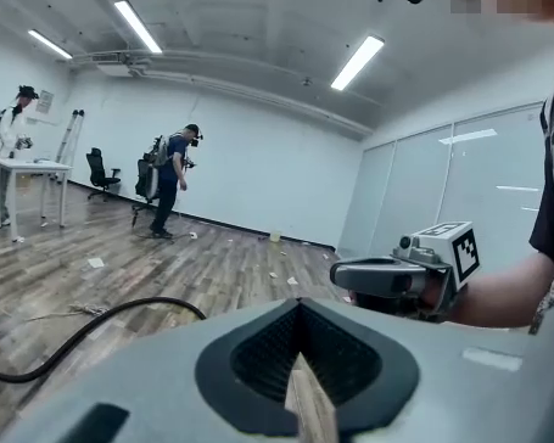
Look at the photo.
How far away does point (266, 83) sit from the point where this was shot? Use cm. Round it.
313 cm
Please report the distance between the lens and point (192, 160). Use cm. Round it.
354 cm
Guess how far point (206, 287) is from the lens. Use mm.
1679 mm
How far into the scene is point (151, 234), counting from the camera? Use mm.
2455 mm
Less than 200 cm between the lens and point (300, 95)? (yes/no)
no
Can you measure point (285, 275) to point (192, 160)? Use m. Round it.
2.92 m
